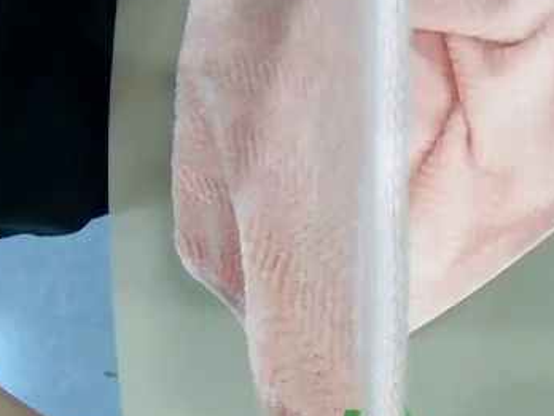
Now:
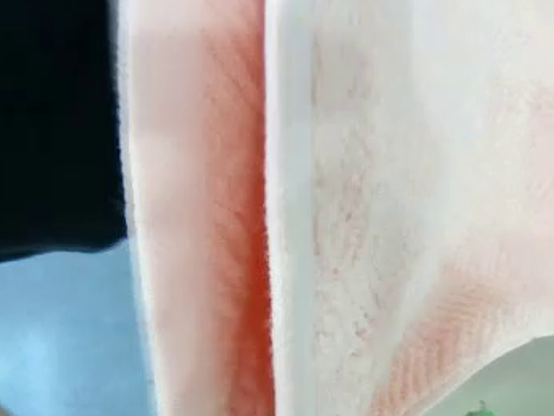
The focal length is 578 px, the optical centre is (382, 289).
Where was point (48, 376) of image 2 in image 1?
[6, 370]
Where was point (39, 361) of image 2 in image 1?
out of view
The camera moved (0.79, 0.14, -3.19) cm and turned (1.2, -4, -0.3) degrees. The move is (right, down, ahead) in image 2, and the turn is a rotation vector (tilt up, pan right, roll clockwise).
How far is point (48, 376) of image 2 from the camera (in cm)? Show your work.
Same point in image 1: (6, 370)
Lens distortion: too large to triangulate
Depth by eye ≈ 183.2 cm
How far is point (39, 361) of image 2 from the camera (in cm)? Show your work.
Same point in image 1: out of view, so can't triangulate
Depth by eye ≈ 183.1 cm
